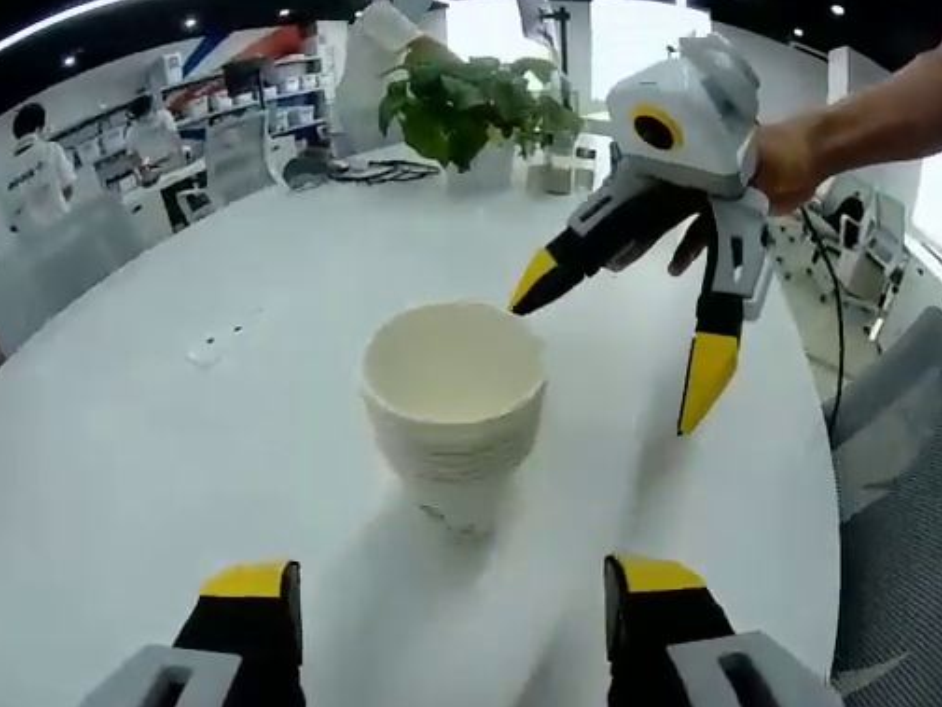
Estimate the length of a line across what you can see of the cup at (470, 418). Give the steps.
True size ≈ 6.1 cm
Edges: (370, 418), (538, 418)
Apparent size = 538 − 370 = 168 px
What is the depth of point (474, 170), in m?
0.704
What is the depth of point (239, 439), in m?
0.275
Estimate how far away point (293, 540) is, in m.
0.214
